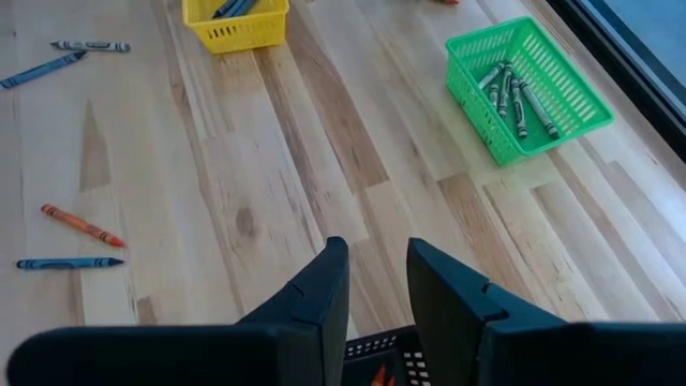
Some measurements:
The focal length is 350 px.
Is 'go left' good advice for getting the gripper to the orange crayon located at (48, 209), judging by the camera view?

yes

If the gripper visits the orange crayon and then comes home, is the homeward part of the trip rightward as seen from the wrist camera?

yes

